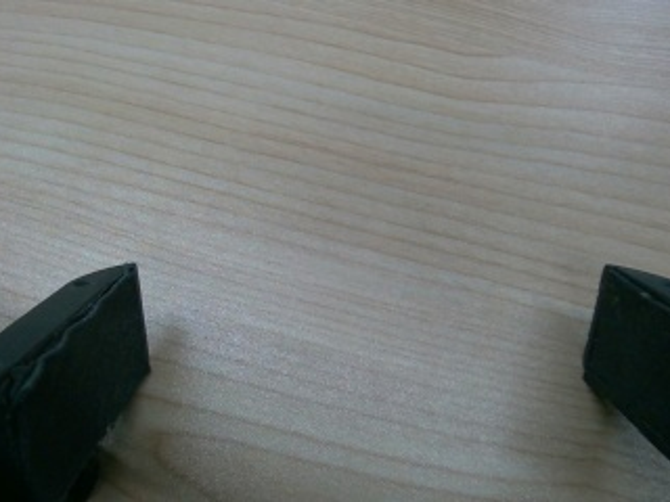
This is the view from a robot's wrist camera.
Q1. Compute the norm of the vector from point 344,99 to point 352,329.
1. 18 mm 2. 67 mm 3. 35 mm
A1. 2. 67 mm

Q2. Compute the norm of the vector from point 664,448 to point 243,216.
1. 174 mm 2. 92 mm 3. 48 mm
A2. 2. 92 mm

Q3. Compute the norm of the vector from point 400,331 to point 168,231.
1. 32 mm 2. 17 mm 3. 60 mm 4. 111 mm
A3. 3. 60 mm

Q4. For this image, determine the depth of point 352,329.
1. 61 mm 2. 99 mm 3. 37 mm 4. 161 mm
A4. 2. 99 mm

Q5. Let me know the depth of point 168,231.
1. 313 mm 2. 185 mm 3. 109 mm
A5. 3. 109 mm

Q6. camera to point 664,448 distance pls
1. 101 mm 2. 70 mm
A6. 2. 70 mm

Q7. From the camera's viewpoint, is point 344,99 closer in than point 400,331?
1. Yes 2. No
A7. 2. No

